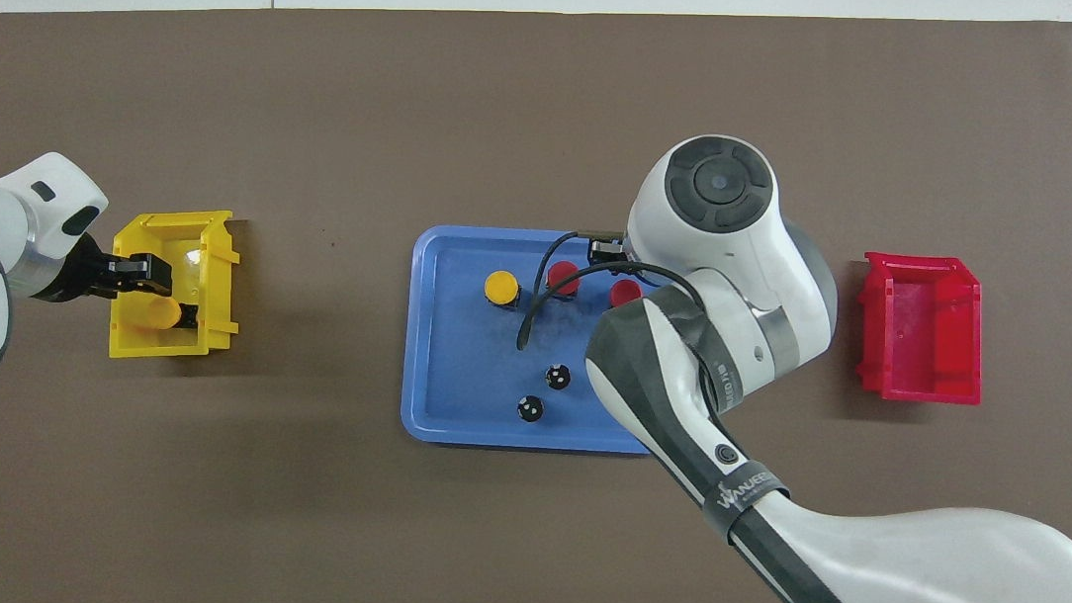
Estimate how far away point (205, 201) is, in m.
0.88
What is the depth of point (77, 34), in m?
0.90
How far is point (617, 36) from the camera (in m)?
0.89
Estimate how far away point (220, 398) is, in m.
0.84
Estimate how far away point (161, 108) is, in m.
0.89
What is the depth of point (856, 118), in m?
0.88
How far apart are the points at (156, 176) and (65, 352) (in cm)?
24.5
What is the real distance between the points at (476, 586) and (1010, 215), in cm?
82.0
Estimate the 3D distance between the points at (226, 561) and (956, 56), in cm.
111.4
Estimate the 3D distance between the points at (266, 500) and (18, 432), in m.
0.32
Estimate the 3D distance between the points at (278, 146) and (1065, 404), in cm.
104.2
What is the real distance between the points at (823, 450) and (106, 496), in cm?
87.5
